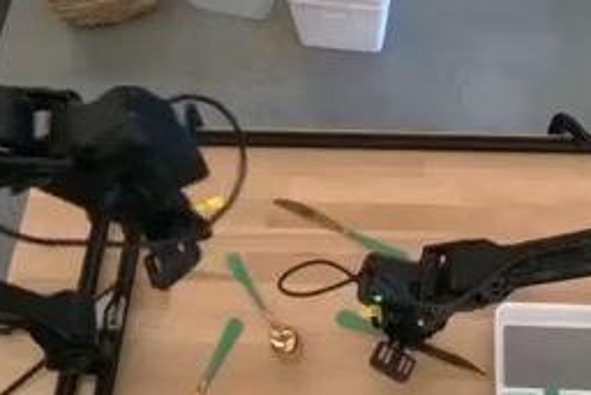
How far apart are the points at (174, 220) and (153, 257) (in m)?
0.045
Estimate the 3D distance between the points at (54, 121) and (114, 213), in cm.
11.0
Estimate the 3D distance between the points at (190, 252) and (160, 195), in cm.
6.4
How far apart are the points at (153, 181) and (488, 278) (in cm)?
36.4
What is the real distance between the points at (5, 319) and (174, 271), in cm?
31.1
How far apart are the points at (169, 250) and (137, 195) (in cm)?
6.0
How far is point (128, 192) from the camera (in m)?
0.668
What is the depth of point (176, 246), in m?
0.671
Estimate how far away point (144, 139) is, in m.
0.591
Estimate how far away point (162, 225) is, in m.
0.706
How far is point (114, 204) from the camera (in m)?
0.664
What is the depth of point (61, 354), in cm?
92.0
